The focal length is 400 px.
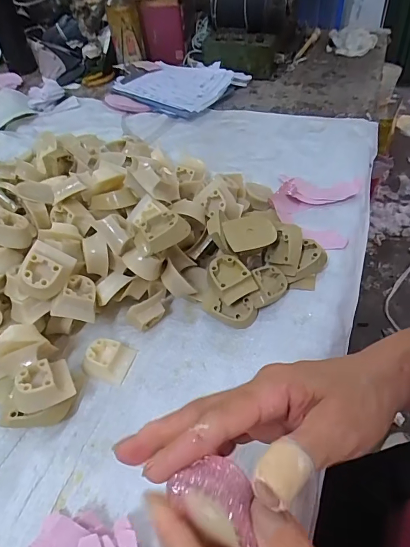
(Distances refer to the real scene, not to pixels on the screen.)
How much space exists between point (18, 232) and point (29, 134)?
0.389m

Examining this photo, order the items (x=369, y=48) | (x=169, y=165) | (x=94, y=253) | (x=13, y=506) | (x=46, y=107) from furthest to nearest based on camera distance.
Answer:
(x=369, y=48) > (x=46, y=107) > (x=169, y=165) > (x=94, y=253) > (x=13, y=506)

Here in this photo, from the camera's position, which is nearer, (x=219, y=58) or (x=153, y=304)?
(x=153, y=304)

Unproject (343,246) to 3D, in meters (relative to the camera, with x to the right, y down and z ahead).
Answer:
(0.169, -0.032, 0.479)

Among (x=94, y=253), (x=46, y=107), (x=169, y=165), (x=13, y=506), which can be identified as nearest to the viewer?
(x=13, y=506)

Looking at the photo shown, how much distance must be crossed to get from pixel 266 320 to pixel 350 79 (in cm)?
62.0

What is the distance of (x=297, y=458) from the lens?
19.0cm

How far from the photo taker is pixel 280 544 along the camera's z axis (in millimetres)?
171

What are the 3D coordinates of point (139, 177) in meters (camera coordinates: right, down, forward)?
(-0.070, -0.104, 0.428)

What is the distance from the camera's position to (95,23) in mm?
913

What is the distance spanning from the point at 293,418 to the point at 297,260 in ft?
0.783

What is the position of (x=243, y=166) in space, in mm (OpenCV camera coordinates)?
(61, -167, 618)

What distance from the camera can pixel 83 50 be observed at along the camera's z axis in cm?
92.3

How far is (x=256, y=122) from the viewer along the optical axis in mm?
701

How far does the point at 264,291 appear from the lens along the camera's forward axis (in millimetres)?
413

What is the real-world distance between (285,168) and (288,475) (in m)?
0.494

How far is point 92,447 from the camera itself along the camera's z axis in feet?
1.141

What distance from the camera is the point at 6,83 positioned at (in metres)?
0.895

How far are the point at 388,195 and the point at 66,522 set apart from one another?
65.94 inches

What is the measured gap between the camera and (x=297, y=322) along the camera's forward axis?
41.9 centimetres

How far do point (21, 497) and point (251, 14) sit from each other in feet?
2.774

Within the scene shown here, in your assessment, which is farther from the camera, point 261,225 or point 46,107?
point 46,107

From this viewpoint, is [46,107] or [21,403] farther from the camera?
[46,107]
